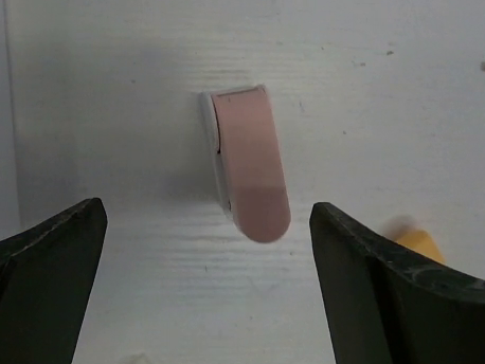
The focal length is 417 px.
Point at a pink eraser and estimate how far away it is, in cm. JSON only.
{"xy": [250, 169], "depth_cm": 16.8}
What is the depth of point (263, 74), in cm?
19.7
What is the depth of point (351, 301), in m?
0.103
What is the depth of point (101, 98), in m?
0.188
